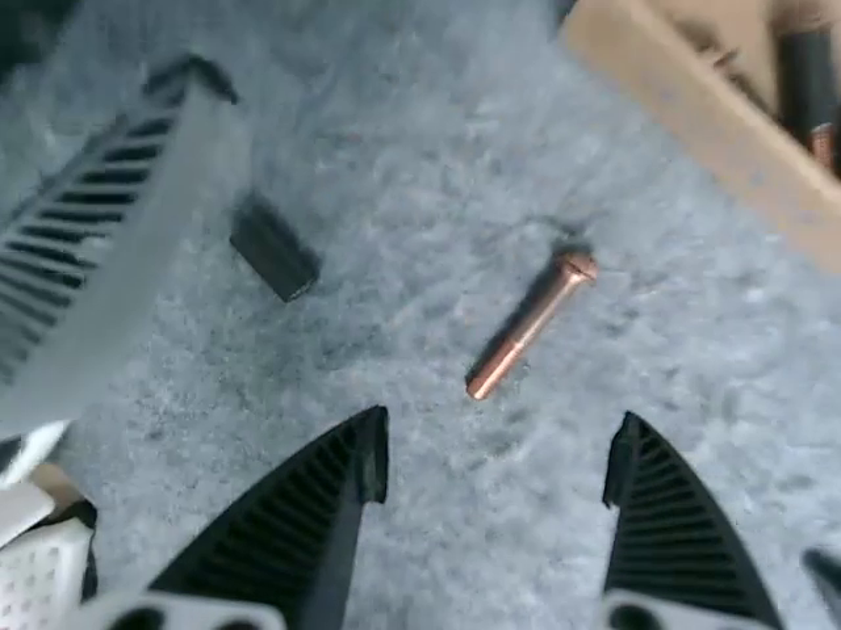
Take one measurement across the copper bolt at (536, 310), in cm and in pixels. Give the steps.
Physical size ≈ 7.1 cm
Opposite edges: (468, 385), (588, 256)
Apparent size = √((588 − 468)² + (385 − 256)²) = 176 px
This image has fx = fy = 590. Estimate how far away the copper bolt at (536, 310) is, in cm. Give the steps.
Distance = focal length × physical size ÷ apparent size = 590 × 7.1 ÷ 176 = 23.8 cm
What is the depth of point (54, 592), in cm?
24.5
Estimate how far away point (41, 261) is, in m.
0.097
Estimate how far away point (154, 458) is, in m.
0.254
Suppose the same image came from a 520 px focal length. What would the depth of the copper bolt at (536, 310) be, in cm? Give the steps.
Distance = focal length × physical size ÷ apparent size = 520 × 7.1 ÷ 176 = 21.0 cm
